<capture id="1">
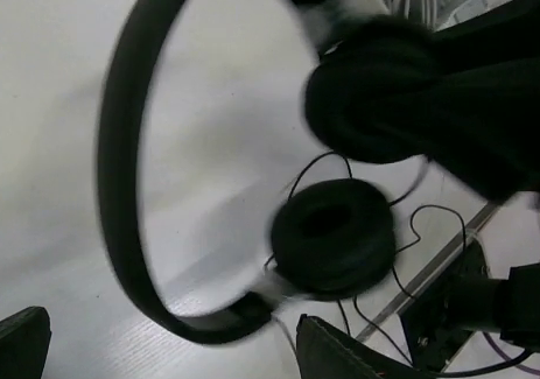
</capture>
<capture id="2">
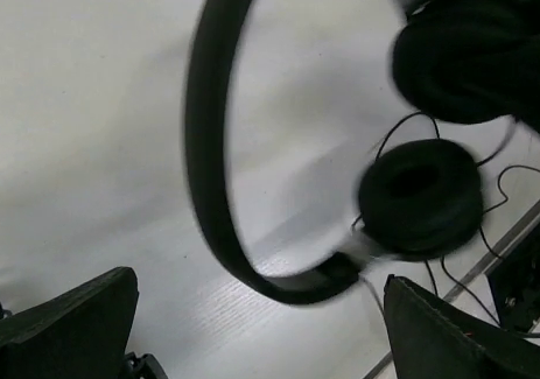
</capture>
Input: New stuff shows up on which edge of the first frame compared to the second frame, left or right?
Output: right
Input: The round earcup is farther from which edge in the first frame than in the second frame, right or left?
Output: right
